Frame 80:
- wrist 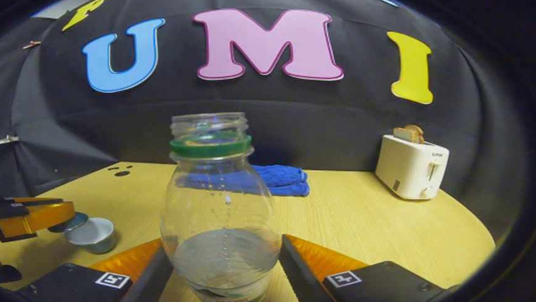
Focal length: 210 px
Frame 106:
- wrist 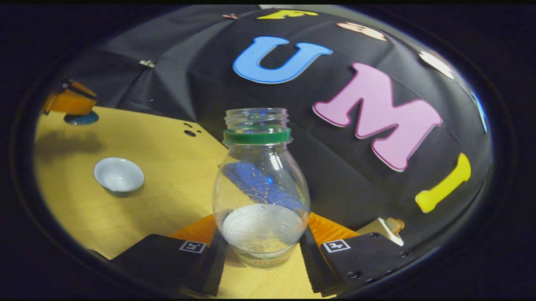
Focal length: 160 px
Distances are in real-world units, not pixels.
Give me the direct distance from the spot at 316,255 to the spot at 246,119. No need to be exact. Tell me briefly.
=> Approximately 10 centimeters.
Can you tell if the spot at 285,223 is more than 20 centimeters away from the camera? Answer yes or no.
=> no
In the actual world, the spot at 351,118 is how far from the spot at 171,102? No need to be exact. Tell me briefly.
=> Roughly 85 centimeters in a straight line.
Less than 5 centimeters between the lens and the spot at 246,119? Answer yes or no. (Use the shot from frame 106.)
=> no
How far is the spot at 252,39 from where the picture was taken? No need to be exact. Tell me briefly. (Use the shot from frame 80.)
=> About 53 centimeters.
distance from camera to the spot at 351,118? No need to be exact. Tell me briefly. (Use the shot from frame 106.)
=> Estimated at 48 centimeters.
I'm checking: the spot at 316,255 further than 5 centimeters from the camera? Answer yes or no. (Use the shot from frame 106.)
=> yes
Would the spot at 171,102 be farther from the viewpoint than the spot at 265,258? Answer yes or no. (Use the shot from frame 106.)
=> yes
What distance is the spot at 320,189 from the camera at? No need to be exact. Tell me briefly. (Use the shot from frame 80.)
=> The depth is 51 centimeters.
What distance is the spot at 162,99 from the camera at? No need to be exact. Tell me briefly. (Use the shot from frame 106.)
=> That's 70 centimeters.
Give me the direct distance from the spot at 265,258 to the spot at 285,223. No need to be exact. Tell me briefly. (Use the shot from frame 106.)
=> roughly 4 centimeters
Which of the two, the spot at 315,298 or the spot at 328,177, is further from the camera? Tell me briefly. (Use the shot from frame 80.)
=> The spot at 328,177 is deeper.
